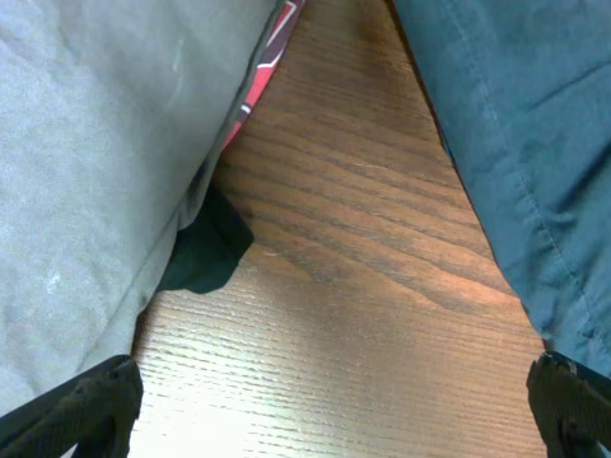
Prompt: between point <24, 181> and point <546, 144> which is further from camera
Response: Point <546, 144>.

Prompt: Please report the distance between the lens and point <208, 244>.
Response: Around 20.4 cm.

Prompt: Please report the distance between the lens and point <23, 143>.
Response: Around 17.7 cm.

Prompt: Depth of point <374, 420> from the viewer?
Response: Around 22.3 cm.

Prompt: Which has the lower depth value, point <285, 57> or point <8, 213>?
Response: Point <8, 213>.

Prompt: Find the real distance, not the image one, between point <546, 144> and point <24, 181>.
Response: Around 27.5 cm.

